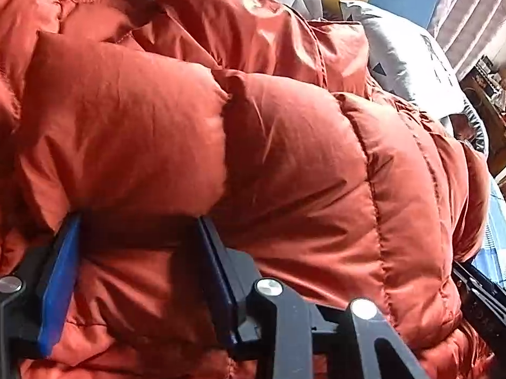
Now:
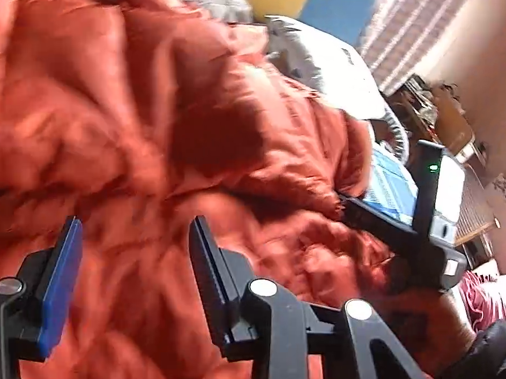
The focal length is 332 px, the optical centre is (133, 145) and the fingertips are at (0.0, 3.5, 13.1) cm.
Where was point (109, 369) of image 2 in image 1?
out of view
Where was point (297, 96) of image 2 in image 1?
[424, 135]
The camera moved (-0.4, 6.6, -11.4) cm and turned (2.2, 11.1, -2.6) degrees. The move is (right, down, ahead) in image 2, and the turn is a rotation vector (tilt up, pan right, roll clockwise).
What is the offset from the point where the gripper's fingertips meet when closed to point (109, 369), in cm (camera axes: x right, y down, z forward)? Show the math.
In image 1: out of view, so can't triangulate
Depth ≈ 11.1 cm
Right of the camera ≈ -1.0 cm
Down from the camera ≈ 9.0 cm
From the fingertips = (right, down, depth) − fingertips = (-1.0, 9.0, 11.1) − (0.0, 3.5, 13.1) = (-1.0, 5.5, -2.0) cm
Between the fingers? no
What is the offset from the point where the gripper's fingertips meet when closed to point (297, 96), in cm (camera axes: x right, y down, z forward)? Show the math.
In image 1: (424, 135)
Lens distortion: too large to triangulate
Depth ≈ 31.6 cm
Right of the camera ≈ 17.3 cm
Down from the camera ≈ -5.2 cm
From the fingertips = (right, down, depth) − fingertips = (17.3, -5.2, 31.6) − (0.0, 3.5, 13.1) = (17.3, -8.7, 18.5) cm
Between the fingers? no
